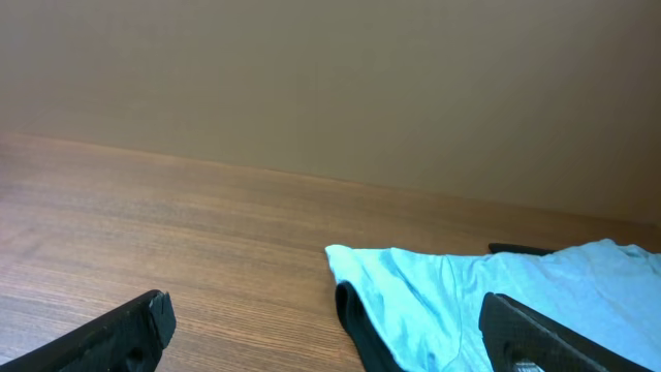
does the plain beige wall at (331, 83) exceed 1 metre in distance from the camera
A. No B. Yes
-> A
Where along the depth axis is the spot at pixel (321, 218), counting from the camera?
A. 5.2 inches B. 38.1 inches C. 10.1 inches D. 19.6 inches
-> D
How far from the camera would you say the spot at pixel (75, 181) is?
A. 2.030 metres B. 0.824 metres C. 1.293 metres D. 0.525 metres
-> D
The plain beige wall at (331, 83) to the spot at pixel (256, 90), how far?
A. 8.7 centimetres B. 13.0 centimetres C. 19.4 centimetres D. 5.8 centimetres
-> B
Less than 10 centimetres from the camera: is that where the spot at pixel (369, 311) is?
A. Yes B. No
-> B
